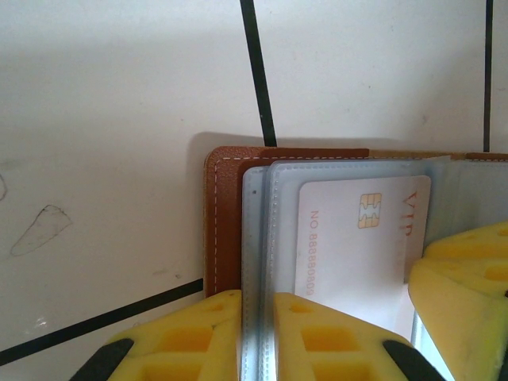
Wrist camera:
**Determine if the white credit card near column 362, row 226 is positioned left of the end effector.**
no

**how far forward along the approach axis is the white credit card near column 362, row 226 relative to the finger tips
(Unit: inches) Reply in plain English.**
The white credit card near column 362, row 226 lies ahead of the gripper tips, along the gripper axis, by 0.6 in.

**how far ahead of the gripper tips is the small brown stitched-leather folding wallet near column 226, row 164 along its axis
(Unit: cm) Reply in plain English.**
Looking down the gripper's axis, the fingertips are behind the small brown stitched-leather folding wallet near column 226, row 164 by 1.0 cm.

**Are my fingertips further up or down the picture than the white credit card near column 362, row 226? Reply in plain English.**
The fingertips are further down in the picture.

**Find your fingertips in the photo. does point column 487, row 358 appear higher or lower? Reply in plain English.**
In the photo, point column 487, row 358 appears lower than the fingertips.

